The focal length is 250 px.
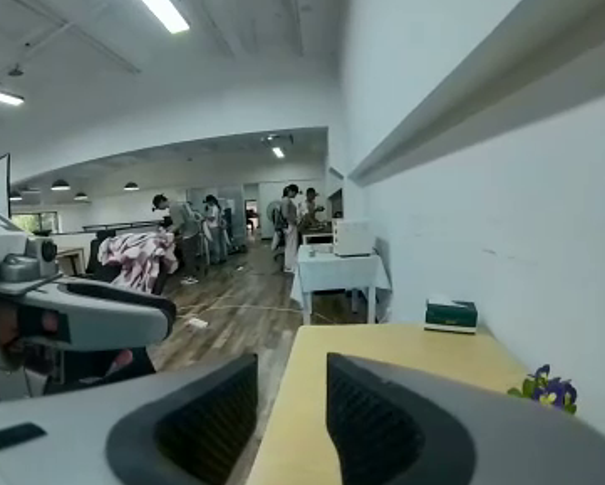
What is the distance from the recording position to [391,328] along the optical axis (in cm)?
79.6

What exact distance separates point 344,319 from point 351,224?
111.2cm

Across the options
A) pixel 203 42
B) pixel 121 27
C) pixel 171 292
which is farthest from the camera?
pixel 171 292

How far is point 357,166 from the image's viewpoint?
2.118m

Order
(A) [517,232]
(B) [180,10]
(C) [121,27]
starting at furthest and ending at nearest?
(C) [121,27]
(B) [180,10]
(A) [517,232]

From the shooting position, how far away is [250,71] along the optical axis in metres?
2.772

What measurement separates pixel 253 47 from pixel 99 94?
8.149 ft

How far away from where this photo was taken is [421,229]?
1.221 m

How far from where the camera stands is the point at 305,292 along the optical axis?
1.807 meters

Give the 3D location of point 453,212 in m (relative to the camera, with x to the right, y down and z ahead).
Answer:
(0.583, -0.112, 0.896)

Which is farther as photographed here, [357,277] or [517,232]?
[357,277]

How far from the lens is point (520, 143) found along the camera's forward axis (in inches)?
19.81

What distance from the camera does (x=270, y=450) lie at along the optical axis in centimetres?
38.0

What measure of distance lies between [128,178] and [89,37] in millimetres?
3030

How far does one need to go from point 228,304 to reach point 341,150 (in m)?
2.299

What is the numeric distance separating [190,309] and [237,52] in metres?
3.275

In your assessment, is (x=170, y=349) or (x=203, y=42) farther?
(x=203, y=42)

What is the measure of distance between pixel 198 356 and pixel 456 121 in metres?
2.222

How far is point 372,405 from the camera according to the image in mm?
80

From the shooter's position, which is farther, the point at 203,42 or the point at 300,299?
the point at 203,42

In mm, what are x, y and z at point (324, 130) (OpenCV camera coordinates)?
(276, -1380, 2938)

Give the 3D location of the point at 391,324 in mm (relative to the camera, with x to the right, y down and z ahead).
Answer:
(300, 278, 814)

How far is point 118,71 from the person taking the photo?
274.9 centimetres
